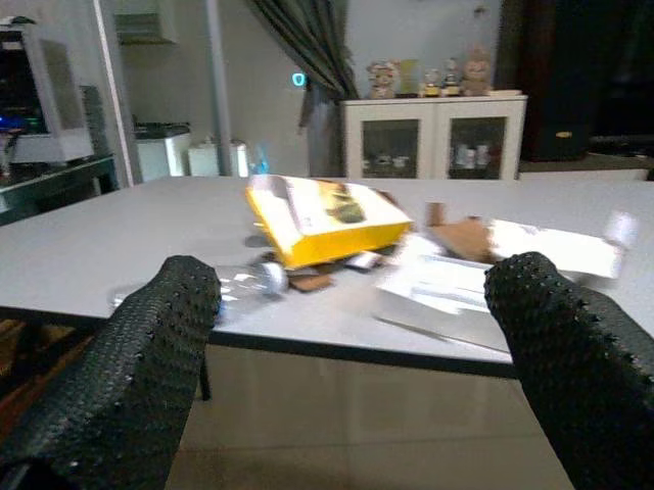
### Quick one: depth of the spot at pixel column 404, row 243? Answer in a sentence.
The spot at pixel column 404, row 243 sits 46.5 centimetres from the camera.

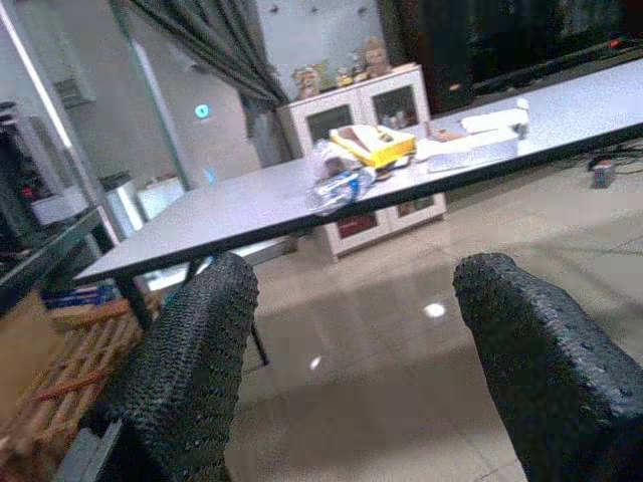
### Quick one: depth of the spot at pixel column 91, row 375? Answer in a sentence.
The spot at pixel column 91, row 375 sits 81.8 centimetres from the camera.

